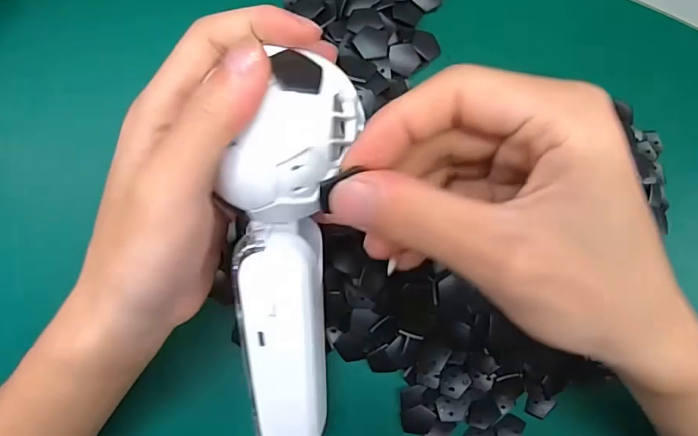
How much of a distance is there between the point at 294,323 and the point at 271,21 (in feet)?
0.356

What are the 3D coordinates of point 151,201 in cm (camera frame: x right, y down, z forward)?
(-5.7, -0.5, 13.2)

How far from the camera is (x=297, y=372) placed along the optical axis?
190 millimetres

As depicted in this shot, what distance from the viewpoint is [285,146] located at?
0.476 feet

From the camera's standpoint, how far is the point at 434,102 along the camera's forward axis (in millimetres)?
128

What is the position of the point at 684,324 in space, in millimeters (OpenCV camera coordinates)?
(111, 34, 129)

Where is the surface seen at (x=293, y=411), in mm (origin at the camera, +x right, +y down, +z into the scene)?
(-24, 84, 198)

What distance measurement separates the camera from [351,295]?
23.7 cm

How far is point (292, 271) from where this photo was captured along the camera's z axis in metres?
0.172

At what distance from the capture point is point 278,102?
0.470 feet

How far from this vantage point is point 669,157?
0.865ft

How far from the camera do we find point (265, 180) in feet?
0.484

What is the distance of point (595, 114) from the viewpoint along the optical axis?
0.116 metres
